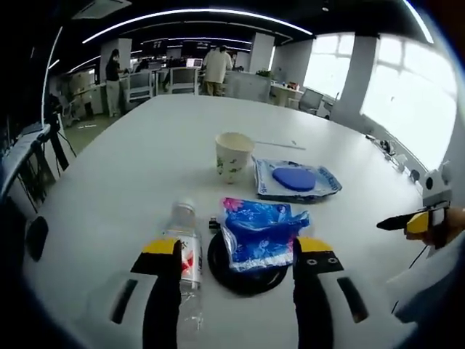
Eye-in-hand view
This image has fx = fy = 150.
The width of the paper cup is 58mm.
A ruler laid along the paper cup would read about 95mm.
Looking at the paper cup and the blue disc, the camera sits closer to the paper cup.
